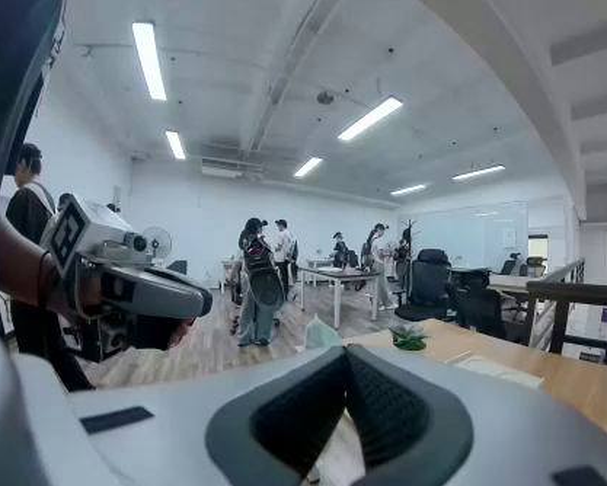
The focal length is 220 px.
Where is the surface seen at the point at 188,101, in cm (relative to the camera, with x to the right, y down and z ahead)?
(-202.7, -233.8, 321.5)

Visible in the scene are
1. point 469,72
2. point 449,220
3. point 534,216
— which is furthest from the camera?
point 449,220

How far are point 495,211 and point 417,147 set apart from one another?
2545 millimetres

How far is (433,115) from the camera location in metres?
3.31

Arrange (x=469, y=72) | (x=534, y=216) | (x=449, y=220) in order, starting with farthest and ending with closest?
(x=449, y=220), (x=534, y=216), (x=469, y=72)

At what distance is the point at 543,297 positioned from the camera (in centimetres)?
61.2

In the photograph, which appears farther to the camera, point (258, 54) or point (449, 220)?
point (449, 220)

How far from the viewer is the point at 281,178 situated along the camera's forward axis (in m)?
5.58

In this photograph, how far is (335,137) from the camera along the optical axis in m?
4.53

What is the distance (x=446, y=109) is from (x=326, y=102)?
256.0cm

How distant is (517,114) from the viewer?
250.1 centimetres

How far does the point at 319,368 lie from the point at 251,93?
3994mm

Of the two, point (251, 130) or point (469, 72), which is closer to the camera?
point (469, 72)

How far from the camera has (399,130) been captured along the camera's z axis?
3.98 metres

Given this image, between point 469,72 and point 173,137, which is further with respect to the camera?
point 173,137

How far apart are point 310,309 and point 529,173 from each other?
5825mm

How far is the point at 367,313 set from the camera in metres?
3.69

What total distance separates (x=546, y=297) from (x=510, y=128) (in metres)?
4.73

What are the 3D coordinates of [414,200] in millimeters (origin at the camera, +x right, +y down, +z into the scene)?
(3335, -1318, 6032)

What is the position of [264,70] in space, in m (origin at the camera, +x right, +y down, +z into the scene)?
(-0.633, -2.361, 2.593)

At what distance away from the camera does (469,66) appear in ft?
6.58

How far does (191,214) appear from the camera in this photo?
16.451 feet

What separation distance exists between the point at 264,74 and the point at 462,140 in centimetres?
436.2
